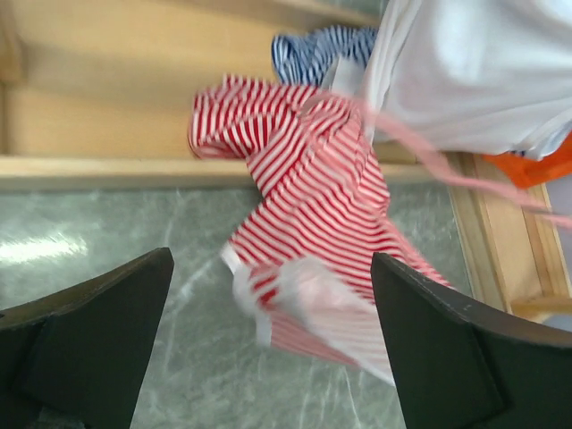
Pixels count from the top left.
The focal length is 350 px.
Of pixel (530, 335) and pixel (464, 55), the one farther from the camera is pixel (464, 55).
When pixel (147, 335) and pixel (40, 194) are compared by distance to the camera, the closer is pixel (147, 335).
Measured from the camera, pixel (96, 105) is 0.35m away.
Seen from the camera, pixel (412, 163) lies at a depth of 0.52m.
Along the camera's viewing axis, pixel (489, 325) is 0.07m out.
